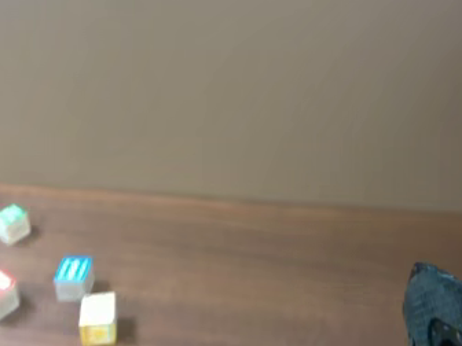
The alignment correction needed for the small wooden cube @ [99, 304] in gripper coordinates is 8 centimeters left and 25 centimeters down.
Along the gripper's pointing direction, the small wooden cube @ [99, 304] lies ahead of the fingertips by 22 centimeters.
